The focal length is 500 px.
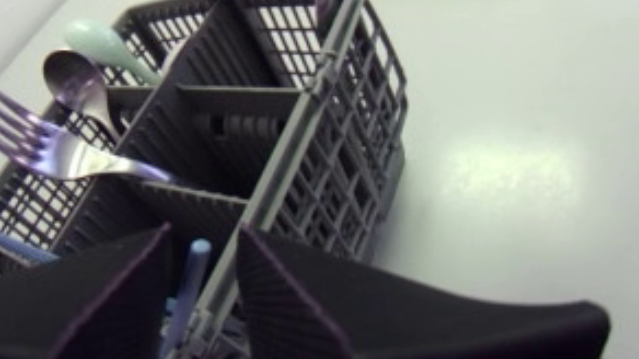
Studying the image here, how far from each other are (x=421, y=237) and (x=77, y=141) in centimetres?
17.4

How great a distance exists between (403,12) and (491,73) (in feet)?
0.32

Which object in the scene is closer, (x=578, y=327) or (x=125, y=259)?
(x=578, y=327)

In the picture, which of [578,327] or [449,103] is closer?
[578,327]

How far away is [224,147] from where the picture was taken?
0.23m

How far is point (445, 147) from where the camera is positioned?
283mm

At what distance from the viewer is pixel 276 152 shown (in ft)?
0.52

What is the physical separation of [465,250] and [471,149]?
6.2 cm

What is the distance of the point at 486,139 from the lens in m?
0.28

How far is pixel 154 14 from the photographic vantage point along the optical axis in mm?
260

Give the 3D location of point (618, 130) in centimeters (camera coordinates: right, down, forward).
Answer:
(17.3, -2.1, 24.7)

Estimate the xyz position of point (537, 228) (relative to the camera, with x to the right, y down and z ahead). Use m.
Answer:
(0.112, 0.027, 0.236)

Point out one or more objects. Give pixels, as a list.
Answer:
- light-blue handle (187, 276)

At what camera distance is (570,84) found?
276 mm

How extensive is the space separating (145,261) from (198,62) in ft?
0.52

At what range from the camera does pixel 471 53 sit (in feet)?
1.04

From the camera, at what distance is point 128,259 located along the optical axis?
0.249 ft

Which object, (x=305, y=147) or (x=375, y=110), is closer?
(x=305, y=147)
